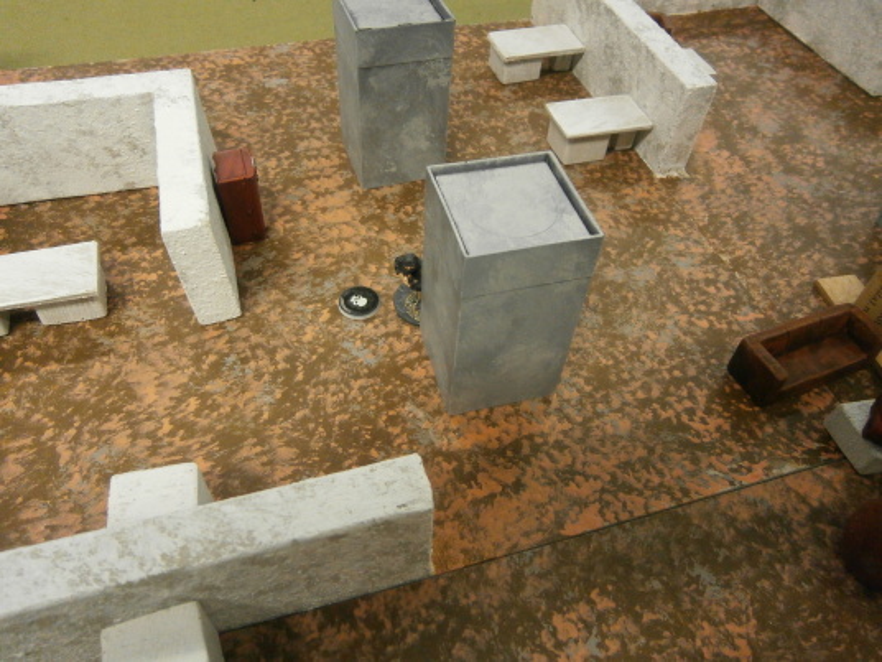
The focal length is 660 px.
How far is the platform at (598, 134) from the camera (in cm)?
61.9
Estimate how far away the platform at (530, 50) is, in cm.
70.4
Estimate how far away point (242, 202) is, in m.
0.499
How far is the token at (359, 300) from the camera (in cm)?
48.5
